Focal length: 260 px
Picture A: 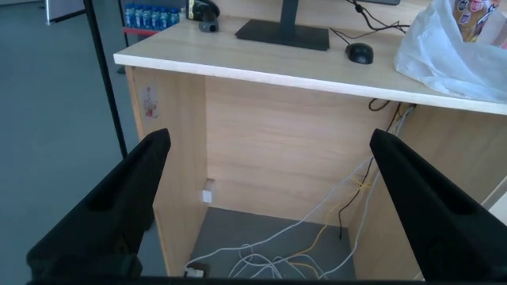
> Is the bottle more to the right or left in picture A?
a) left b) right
a)
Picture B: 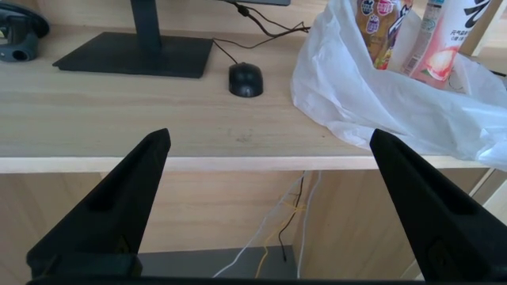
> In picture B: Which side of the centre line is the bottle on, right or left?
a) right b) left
a)
